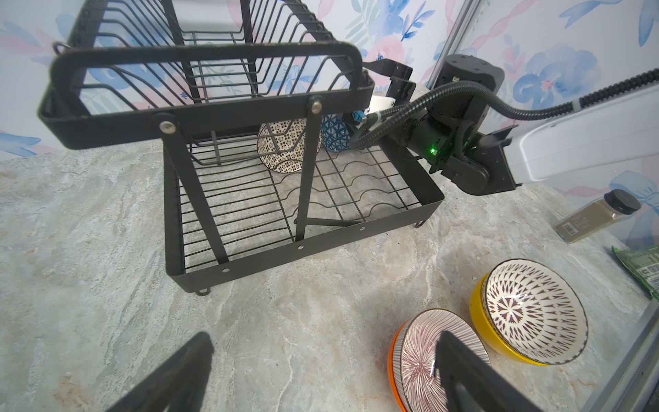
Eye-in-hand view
Would the yellow bowl at (480,321) be cut away before the middle if you cropped the photo bit by bit from its right side?
A. yes
B. no
Answer: A
If this photo were flipped top-to-bottom, on which side would the yellow bowl at (480,321) appear, right or left?
A. left
B. right
Answer: B
